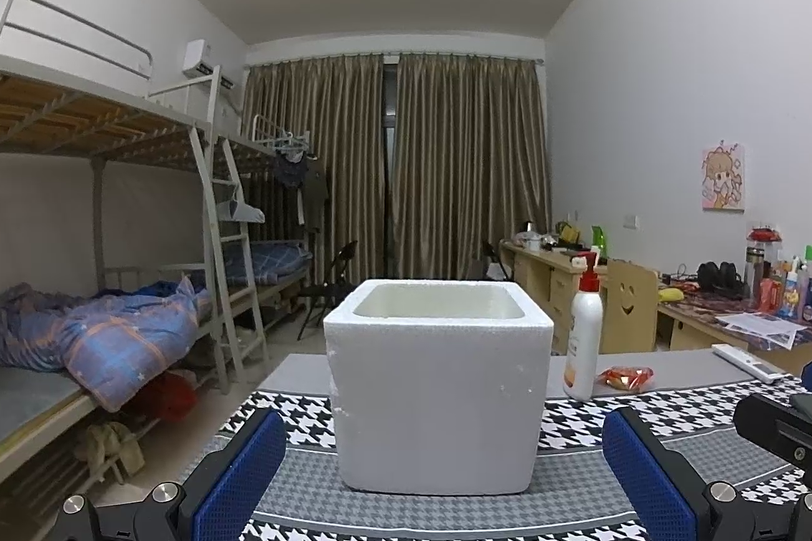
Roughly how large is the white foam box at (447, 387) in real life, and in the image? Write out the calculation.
Physical size ≈ 16.8 cm
Endpoints: (329, 387), (546, 387)
Apparent size = 546 - 329 = 217 px
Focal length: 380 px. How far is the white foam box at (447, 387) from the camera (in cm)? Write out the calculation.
Depth = focal length * physical size / apparent size = 380 * 16.8 / 217 = 29.4 cm
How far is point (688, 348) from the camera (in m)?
0.982
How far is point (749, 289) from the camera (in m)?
1.082
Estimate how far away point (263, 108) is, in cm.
351.4
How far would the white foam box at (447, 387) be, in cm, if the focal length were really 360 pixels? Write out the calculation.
Depth = focal length * physical size / apparent size = 360 * 16.8 / 217 = 27.9 cm
